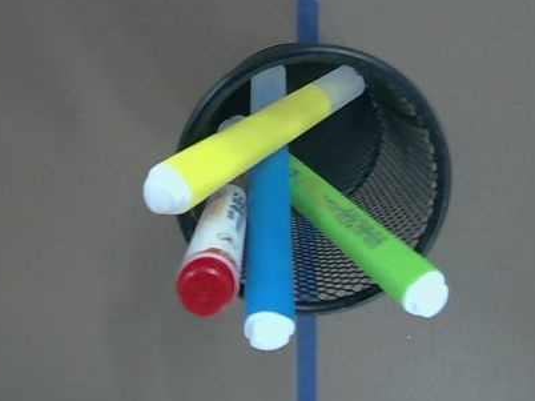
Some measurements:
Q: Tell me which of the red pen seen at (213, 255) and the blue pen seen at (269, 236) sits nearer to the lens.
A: The nearer one is the red pen.
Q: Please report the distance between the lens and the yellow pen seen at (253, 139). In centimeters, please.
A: It's about 20cm away.
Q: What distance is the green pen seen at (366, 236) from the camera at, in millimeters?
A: I'd say 202mm.
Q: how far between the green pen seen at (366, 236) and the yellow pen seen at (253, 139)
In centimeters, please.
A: Just about 5cm.
